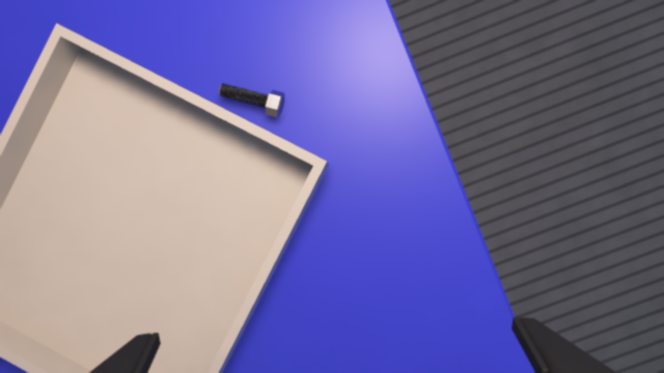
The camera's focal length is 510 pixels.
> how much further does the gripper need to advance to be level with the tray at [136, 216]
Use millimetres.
138 millimetres
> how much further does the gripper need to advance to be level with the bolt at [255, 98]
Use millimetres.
152 millimetres
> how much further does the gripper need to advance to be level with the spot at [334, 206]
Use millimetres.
135 millimetres
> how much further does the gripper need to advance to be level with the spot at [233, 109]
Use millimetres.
161 millimetres
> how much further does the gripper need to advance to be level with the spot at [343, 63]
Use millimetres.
166 millimetres
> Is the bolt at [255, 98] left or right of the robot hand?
left
